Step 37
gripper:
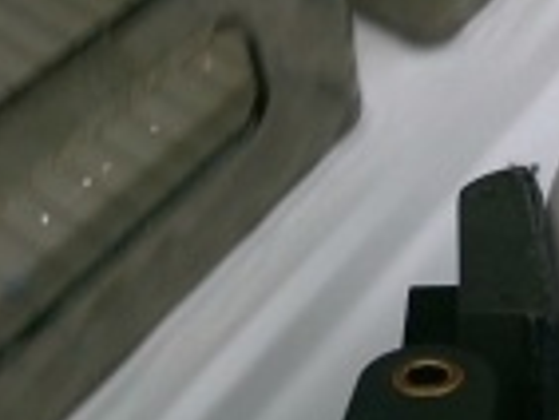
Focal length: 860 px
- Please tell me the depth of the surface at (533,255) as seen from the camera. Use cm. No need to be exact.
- 8 cm.
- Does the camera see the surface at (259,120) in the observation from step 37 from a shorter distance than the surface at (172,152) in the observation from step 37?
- Yes.
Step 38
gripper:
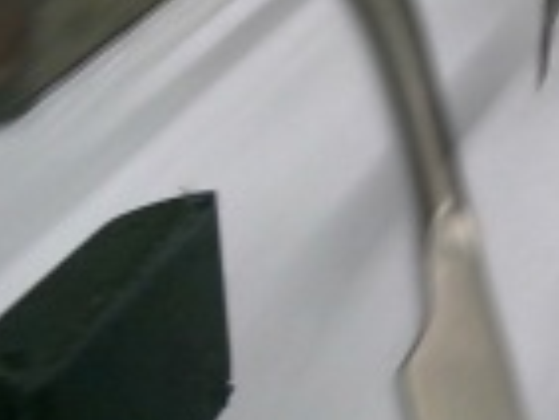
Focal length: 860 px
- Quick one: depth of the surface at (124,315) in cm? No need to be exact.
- 8 cm.
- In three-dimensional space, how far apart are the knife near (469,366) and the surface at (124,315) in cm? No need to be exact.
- 10 cm.
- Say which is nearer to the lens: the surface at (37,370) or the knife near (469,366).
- The surface at (37,370).
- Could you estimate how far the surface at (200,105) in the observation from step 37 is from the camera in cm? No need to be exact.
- 24 cm.
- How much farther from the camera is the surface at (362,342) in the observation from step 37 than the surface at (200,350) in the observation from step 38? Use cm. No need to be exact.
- 10 cm.
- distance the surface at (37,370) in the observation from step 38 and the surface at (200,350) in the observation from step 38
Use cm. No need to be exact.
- 3 cm.
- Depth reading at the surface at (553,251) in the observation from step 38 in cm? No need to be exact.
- 19 cm.
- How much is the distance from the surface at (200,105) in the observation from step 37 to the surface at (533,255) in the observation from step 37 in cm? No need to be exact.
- 16 cm.
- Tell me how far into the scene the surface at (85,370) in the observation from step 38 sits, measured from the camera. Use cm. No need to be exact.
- 7 cm.
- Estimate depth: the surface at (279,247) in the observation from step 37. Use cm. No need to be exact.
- 21 cm.
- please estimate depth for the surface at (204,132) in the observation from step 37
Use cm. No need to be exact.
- 23 cm.
